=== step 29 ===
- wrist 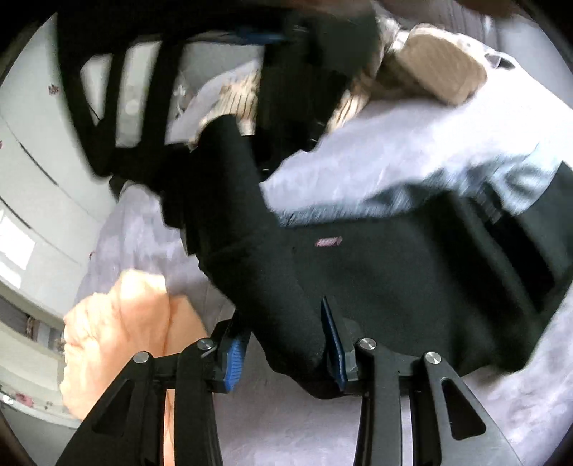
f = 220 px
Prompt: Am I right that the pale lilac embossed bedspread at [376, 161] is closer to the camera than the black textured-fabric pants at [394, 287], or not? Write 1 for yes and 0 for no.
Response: 0

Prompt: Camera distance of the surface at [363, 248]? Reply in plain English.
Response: The depth of the surface at [363, 248] is 18.4 centimeters.

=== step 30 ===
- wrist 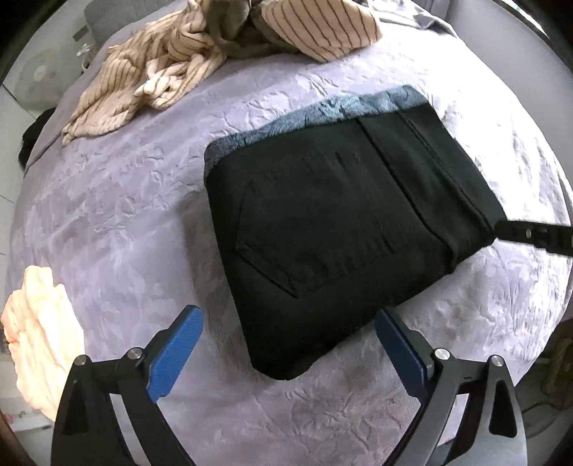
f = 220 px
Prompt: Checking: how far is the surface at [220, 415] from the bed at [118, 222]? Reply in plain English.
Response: The straight-line distance between the surface at [220, 415] and the bed at [118, 222] is 26.2 centimeters.

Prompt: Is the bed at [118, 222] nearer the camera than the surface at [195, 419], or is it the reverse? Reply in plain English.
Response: The bed at [118, 222] and the surface at [195, 419] differ in depth, and the closer of them is the surface at [195, 419].

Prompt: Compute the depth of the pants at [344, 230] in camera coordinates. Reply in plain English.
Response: The distance from the camera to the pants at [344, 230] comes out to 15.9 centimeters.

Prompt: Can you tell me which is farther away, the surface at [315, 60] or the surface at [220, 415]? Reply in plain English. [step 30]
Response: When the surface at [315, 60] and the surface at [220, 415] are compared by camera distance, the farther is the surface at [315, 60].

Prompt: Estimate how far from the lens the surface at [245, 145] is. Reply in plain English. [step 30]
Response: The distance between the lens and the surface at [245, 145] is 17.9 centimeters.

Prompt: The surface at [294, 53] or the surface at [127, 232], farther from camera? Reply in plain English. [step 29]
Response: Comparing the surface at [127, 232] and the surface at [294, 53], the more distant object is the surface at [127, 232].

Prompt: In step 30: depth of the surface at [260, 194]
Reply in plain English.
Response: The surface at [260, 194] lies at roughly 16.9 centimeters from the camera.

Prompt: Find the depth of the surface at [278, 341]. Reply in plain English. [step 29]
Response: The z-distance from the camera to the surface at [278, 341] is 7.6 centimeters.

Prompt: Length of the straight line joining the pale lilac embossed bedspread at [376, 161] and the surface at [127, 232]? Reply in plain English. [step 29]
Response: As the crow flies, the pale lilac embossed bedspread at [376, 161] to the surface at [127, 232] is 57.4 centimeters.

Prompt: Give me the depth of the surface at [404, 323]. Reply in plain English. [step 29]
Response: The image puts the surface at [404, 323] at a depth of 13.7 centimeters.

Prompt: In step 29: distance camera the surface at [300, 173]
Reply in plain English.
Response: The z-distance from the camera to the surface at [300, 173] is 30.2 centimeters.

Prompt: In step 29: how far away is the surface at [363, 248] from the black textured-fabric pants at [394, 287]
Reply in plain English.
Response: The surface at [363, 248] lies at a distance from the black textured-fabric pants at [394, 287] of about 4.5 centimeters.

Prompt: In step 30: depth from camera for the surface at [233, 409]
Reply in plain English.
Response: From the lens, the surface at [233, 409] is about 17.0 centimeters away.

